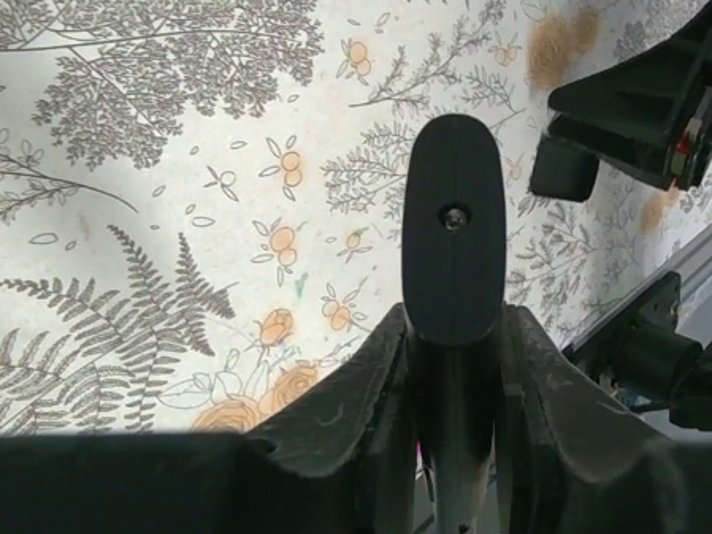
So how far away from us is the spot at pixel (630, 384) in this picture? about 21.7 in
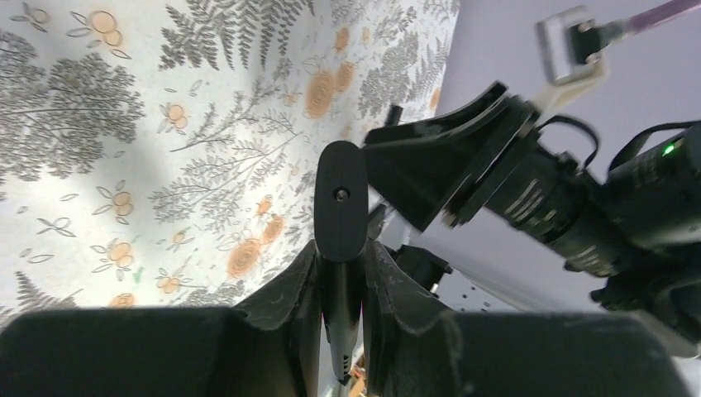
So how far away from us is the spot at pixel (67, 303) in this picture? about 8.2 in
